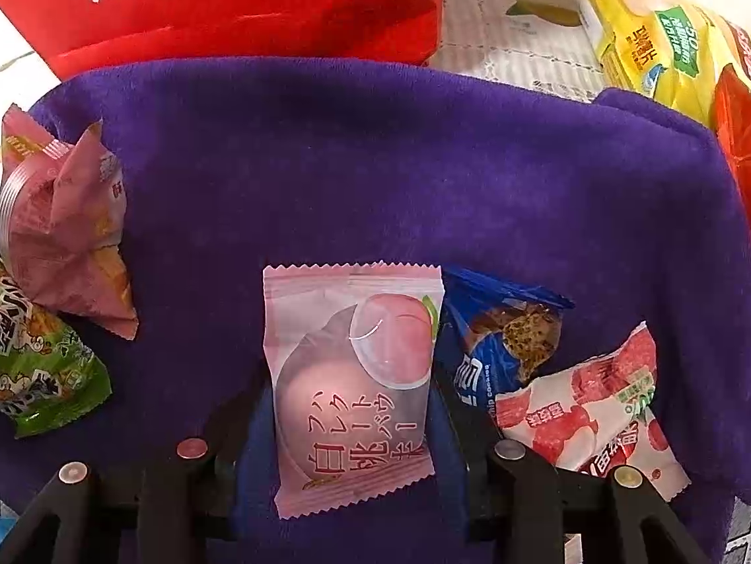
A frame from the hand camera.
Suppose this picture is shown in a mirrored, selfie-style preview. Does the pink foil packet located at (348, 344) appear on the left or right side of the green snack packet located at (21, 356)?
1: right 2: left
2

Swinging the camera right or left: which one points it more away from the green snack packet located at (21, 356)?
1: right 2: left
1

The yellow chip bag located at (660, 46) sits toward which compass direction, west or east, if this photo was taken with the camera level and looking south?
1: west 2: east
1

